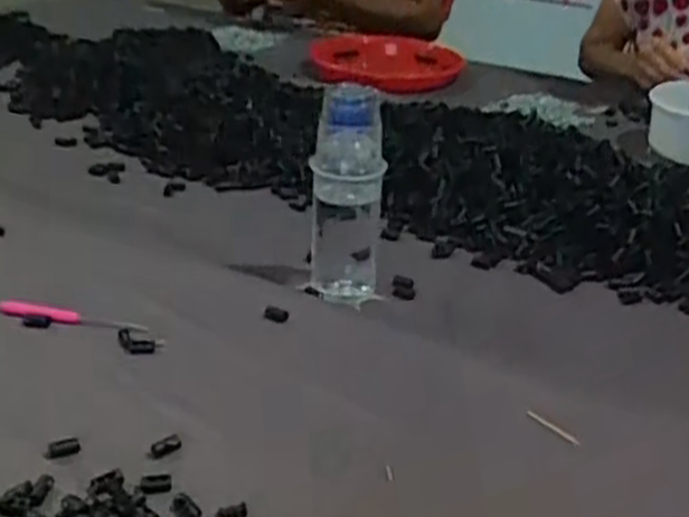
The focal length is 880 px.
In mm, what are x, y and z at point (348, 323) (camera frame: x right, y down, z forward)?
(3, 54, 730)

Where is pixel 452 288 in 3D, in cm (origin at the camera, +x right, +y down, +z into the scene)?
(10.0, 2.7, 81.6)

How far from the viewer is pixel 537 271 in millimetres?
834

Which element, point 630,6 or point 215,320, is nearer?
point 215,320

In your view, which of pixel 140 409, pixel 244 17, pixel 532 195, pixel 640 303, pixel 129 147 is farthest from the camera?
pixel 244 17

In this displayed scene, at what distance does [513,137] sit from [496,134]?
20 mm

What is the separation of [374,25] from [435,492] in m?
0.968

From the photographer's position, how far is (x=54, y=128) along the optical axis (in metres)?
1.134

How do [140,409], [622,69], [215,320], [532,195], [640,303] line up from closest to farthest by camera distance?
[140,409]
[215,320]
[640,303]
[532,195]
[622,69]

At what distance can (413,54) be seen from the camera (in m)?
1.433

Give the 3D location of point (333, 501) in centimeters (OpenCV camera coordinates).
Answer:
(-0.7, 17.2, 62.7)

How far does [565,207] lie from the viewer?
876 millimetres

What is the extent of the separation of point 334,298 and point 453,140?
0.979 feet

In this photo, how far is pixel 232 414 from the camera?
616mm

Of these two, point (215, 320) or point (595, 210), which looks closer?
point (215, 320)

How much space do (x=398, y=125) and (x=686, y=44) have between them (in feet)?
1.903

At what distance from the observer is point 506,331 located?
2.466ft

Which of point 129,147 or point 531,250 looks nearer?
point 531,250

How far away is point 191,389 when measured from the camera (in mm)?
631

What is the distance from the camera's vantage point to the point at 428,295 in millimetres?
797

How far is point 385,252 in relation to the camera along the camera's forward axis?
0.829 m

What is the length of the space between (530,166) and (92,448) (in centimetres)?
54.1

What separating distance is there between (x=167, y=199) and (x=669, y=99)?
648 mm
